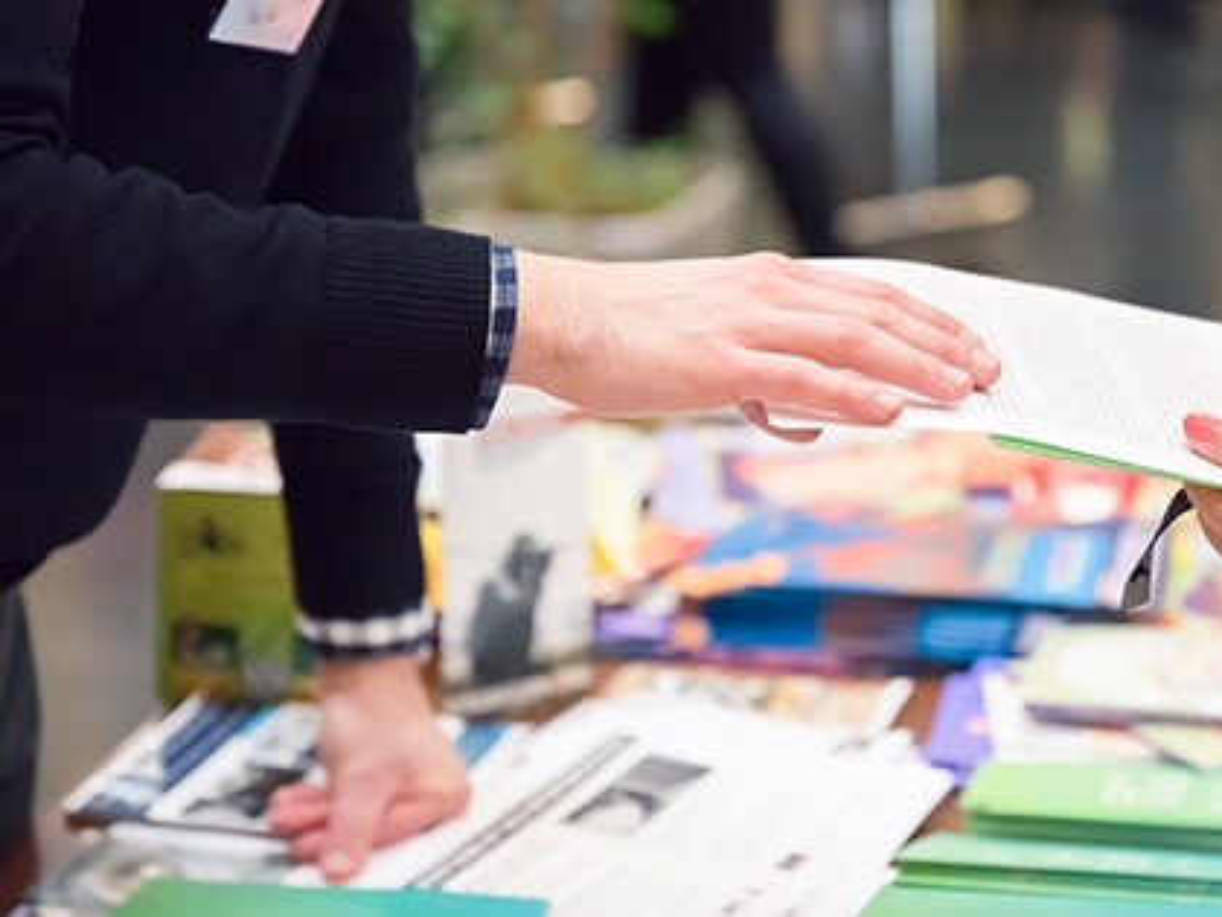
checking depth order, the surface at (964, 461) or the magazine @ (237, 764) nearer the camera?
The magazine @ (237, 764).
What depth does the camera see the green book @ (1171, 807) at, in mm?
1698 mm.
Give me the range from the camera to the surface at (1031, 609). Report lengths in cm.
191.2 cm.
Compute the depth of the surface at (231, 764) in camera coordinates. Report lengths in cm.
181.3 cm.
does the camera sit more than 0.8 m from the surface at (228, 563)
Yes.
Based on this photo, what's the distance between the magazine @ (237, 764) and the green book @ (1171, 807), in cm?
44.1 cm.
